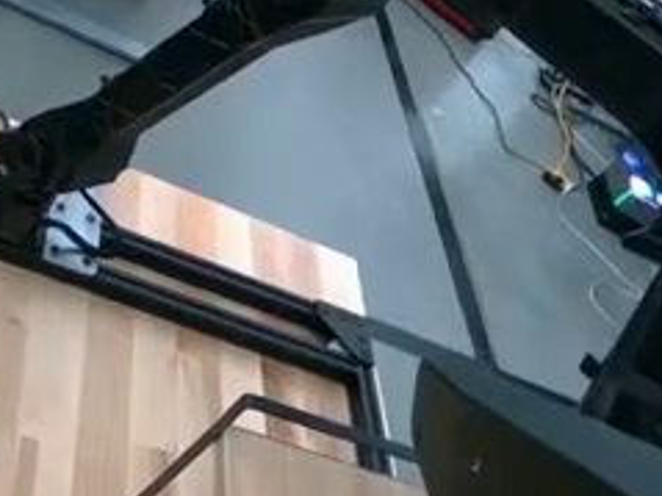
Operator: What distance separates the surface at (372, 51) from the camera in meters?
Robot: 3.24 m
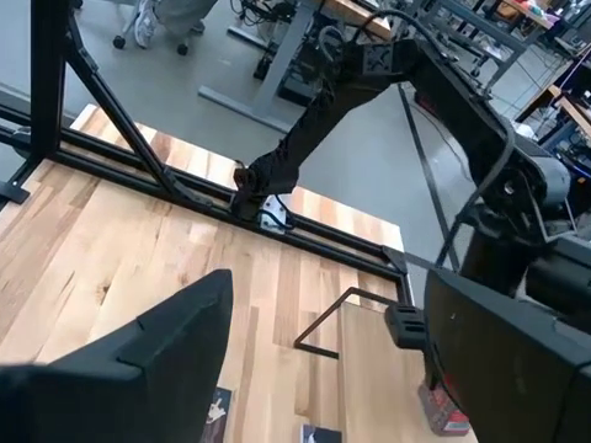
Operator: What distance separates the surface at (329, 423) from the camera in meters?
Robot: 0.60 m
